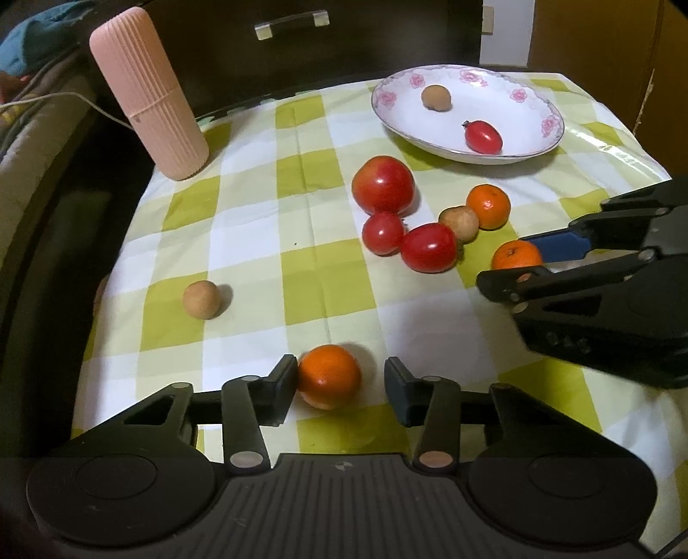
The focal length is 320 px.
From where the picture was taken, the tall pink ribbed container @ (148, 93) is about 0.200 metres away.
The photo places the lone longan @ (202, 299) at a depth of 0.186 metres.
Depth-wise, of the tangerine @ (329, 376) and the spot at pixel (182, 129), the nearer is the tangerine @ (329, 376).
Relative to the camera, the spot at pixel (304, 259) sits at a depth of 0.214 metres.
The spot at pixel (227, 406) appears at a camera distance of 0.084 metres.
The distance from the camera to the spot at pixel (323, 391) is 0.141 metres.
